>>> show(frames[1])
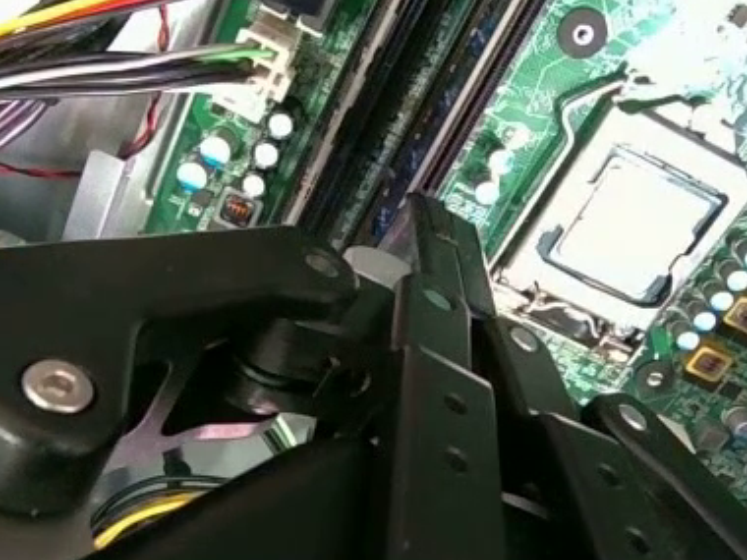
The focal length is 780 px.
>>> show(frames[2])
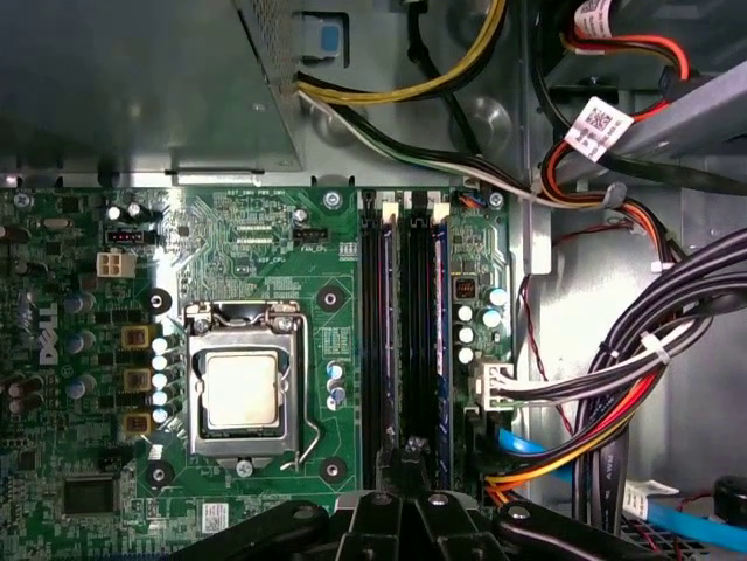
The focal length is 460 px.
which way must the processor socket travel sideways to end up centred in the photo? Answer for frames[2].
right
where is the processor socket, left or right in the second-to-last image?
right
